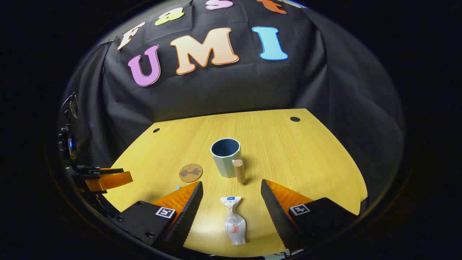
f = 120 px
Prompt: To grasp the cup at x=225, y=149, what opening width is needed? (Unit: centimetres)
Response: Maybe 6.4 centimetres.

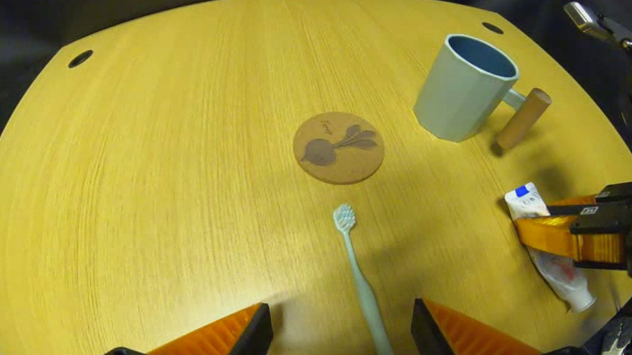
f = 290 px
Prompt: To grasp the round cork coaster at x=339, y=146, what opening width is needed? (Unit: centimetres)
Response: Maybe 7.9 centimetres.

